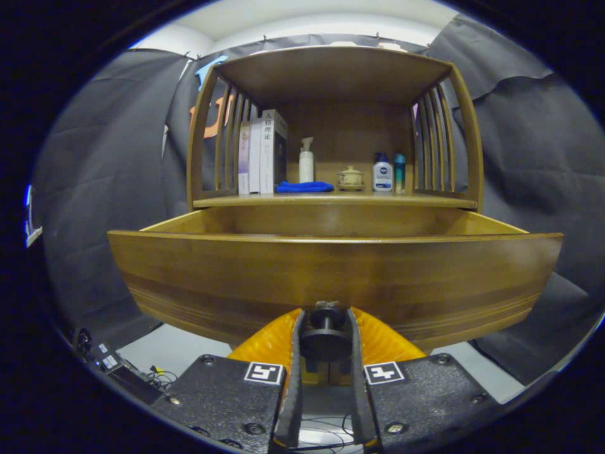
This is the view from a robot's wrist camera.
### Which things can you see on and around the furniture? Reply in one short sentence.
I can see books, a blue cloth, bottles, a small lidded pot, an open drawer and dark hanging sheets.

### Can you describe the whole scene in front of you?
I see a wooden cabinet with an open drawer at the front and a shelf above it holding books, bottles, a small lidded pot and a blue cloth. My gripper is at the bottom of the view, with a square black-and-white marker on each side. Dark sheets hang around the cabinet.

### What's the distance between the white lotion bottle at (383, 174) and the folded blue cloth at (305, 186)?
I get 260 mm.

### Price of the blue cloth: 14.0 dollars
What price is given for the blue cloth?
14.0 dollars

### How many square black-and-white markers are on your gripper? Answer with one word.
Two

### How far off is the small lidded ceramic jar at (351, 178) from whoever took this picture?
It's about 572 mm away.

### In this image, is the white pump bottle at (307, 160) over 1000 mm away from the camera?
No

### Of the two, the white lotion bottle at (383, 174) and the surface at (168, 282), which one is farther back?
The white lotion bottle at (383, 174).

